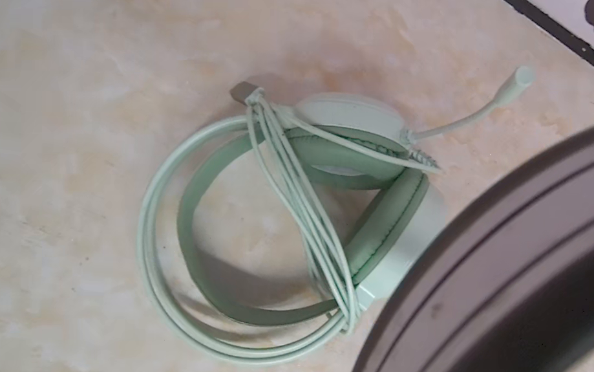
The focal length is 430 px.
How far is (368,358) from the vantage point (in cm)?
7.6

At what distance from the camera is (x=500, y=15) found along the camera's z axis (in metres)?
0.466

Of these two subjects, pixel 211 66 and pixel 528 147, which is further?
pixel 528 147

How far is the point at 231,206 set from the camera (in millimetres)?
367

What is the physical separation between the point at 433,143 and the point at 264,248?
19.1cm

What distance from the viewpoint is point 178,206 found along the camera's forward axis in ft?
1.172

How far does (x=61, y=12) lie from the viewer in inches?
14.62

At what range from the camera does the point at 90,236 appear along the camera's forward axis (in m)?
0.341

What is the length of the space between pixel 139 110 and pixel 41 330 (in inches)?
6.68

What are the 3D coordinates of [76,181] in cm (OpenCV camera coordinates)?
(-16.4, -0.1, 34.8)

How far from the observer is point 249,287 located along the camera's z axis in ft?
1.167

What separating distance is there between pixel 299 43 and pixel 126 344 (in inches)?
10.94

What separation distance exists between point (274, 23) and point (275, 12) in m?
0.010

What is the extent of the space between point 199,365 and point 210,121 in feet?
0.607

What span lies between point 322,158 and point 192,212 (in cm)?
11.1

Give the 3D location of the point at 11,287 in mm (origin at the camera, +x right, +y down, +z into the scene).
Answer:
(-201, 69, 324)

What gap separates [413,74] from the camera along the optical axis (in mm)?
429

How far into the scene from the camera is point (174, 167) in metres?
0.353

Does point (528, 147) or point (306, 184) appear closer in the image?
point (306, 184)

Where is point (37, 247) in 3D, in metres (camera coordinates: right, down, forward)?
(-0.187, 0.044, 0.332)

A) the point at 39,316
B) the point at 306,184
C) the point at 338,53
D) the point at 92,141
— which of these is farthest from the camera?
the point at 338,53

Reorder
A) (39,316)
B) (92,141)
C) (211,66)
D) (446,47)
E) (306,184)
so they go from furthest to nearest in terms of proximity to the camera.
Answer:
(446,47), (211,66), (92,141), (39,316), (306,184)

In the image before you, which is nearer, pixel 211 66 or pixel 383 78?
pixel 211 66
